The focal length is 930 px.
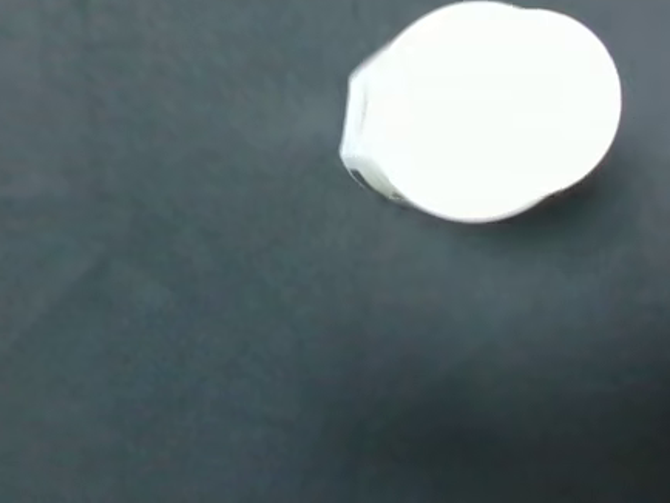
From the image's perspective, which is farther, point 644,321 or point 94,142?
point 644,321

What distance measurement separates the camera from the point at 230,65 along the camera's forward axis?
32.4 centimetres

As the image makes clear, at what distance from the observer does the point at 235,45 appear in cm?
32.4

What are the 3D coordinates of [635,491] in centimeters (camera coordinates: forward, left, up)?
(36.4, -11.6, -9.3)

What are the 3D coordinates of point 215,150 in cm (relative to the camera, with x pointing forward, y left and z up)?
(32.6, 4.2, 3.5)

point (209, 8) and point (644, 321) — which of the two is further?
point (644, 321)

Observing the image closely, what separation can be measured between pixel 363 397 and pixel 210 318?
63 mm

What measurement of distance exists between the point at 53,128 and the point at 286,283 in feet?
0.312

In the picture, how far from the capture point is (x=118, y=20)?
317 mm

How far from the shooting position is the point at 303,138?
330mm

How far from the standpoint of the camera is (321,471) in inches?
13.54

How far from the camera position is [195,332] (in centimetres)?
33.1

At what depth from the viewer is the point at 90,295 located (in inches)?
12.75

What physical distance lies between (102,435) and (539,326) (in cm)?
16.4

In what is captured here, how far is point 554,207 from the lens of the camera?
0.347 metres

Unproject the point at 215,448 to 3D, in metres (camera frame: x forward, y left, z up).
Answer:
(0.337, 0.043, -0.071)

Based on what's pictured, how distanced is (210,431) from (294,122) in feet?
0.375

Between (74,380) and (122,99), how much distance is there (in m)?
0.099

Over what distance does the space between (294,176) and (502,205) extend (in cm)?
11.6

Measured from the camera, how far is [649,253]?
0.354 meters
